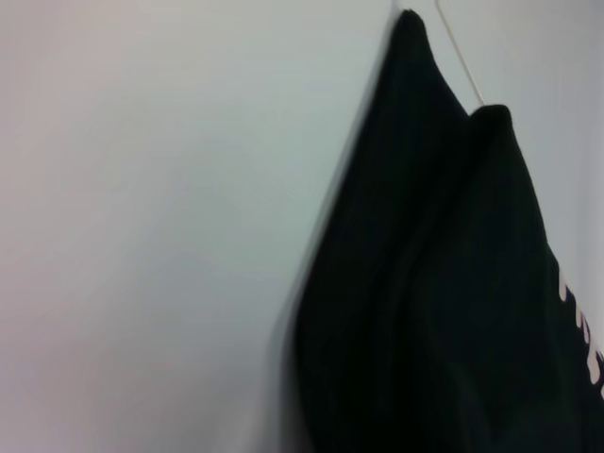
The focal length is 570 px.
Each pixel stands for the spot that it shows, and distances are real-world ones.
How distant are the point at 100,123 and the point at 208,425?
8.2 cm

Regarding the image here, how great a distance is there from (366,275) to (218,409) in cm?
8.5

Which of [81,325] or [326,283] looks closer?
[81,325]

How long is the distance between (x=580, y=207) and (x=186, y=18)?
0.48 meters

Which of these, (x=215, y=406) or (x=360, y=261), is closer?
(x=215, y=406)

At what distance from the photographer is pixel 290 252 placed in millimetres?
189

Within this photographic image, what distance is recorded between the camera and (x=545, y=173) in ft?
1.49

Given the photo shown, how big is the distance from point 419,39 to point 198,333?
0.19 meters

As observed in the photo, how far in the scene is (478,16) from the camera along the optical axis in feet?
1.20

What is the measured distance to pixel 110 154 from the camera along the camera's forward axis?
13.8 centimetres

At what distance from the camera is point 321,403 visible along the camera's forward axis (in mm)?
189

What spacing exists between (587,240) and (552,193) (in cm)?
11.9

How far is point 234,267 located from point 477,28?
271mm

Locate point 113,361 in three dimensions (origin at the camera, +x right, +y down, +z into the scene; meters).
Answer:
(-0.042, 0.030, 0.132)

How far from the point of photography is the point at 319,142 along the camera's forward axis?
211 millimetres

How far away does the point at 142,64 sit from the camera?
14.9cm

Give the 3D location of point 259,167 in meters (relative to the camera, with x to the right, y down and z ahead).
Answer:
(-0.012, -0.020, 0.182)

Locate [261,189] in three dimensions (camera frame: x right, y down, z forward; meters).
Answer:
(-0.011, -0.013, 0.181)

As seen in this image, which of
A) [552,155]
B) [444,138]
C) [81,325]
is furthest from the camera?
[552,155]

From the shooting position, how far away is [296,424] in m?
0.18

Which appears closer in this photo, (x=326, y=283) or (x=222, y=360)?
(x=222, y=360)

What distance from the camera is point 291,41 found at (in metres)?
0.20

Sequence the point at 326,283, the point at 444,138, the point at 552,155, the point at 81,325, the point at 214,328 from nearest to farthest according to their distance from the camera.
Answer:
the point at 81,325 < the point at 214,328 < the point at 326,283 < the point at 444,138 < the point at 552,155
